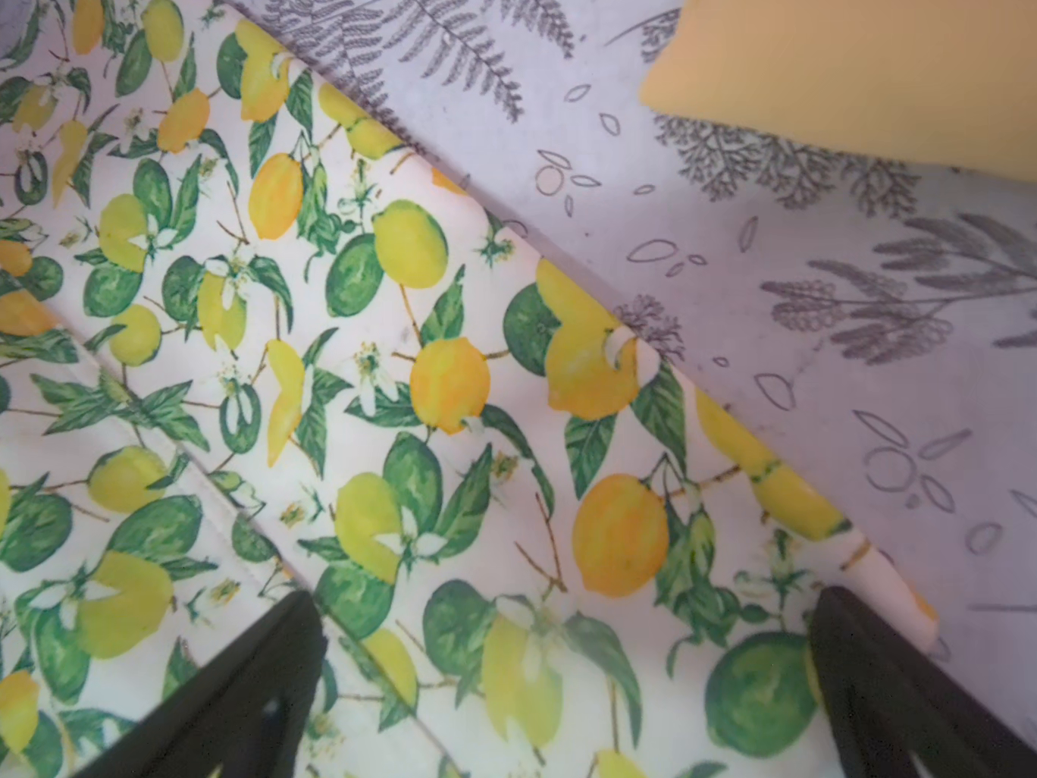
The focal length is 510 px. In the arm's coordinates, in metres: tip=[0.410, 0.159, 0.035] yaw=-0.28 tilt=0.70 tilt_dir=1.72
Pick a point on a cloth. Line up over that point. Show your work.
Cloth: at (270, 378)
Going straight down, the gripper lands at: (588, 593)
Offset right in the picture ~ -0.098 m
Offset up in the picture ~ 0.047 m
Picture right, in the arm's axes = (cos(yaw), sin(yaw)) = (cos(-0.28), sin(-0.28)) = (0.961, -0.276)
Picture up, in the arm's axes = (-sin(yaw), cos(yaw)) = (0.276, 0.961)
Move = offset right * picture right + offset up * picture up = -0.098 * (0.961, -0.276) + 0.047 * (0.276, 0.961) = (-0.081, 0.072) m
New position = tip + move = (0.410, 0.159) + (-0.081, 0.072) = (0.329, 0.231) m
Length of the move = sqrt((-0.081)**2 + 0.072**2) = 0.108 m
Already lined up (within 0.02 m)? 0.108 >= 0.02, so no
